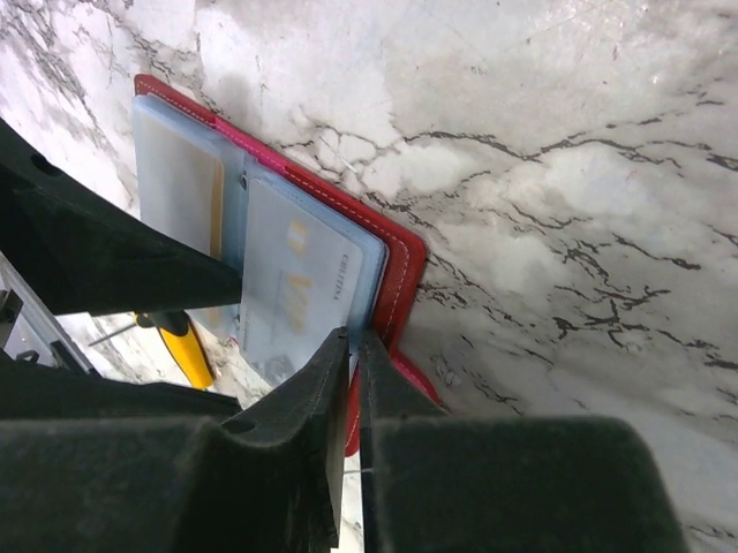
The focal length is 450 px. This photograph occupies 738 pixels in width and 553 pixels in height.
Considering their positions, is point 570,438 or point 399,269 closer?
point 570,438

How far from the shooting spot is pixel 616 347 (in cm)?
10.3

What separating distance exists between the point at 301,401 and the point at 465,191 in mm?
65

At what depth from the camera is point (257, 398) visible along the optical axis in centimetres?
8.9

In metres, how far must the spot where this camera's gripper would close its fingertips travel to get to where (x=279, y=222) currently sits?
0.047

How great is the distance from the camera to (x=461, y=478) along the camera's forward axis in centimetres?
3.1

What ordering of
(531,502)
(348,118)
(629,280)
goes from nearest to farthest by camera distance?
1. (531,502)
2. (629,280)
3. (348,118)

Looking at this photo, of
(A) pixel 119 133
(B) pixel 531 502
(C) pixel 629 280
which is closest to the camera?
(B) pixel 531 502

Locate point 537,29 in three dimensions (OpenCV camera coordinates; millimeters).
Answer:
(34, -51, 91)

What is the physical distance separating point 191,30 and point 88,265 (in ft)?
0.311

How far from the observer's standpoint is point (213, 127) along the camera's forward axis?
0.566 feet

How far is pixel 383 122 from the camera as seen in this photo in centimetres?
12.4

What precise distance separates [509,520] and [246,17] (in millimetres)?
162

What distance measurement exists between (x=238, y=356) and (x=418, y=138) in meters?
0.159

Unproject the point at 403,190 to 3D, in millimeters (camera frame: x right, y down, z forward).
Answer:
(9, -25, 128)

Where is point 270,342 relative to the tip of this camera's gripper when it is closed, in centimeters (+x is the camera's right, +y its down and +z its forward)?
(-3.6, 0.6, 3.6)

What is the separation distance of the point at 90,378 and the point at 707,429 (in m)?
0.150

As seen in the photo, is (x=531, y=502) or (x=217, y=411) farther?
(x=217, y=411)

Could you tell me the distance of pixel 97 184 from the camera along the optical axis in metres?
0.282

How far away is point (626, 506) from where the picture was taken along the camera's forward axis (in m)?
0.029

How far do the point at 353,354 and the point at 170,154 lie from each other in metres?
0.113

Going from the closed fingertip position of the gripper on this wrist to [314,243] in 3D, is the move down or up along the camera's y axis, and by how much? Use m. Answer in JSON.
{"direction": "up", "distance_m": 0.031}

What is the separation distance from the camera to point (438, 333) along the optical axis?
0.137 meters

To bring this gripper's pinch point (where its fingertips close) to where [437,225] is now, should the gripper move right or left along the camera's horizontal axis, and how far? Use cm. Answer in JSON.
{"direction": "right", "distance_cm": 2.4}

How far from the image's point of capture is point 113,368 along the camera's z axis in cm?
41.5

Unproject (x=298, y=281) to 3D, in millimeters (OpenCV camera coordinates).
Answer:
(-26, 1, 159)

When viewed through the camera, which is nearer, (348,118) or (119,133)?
(348,118)
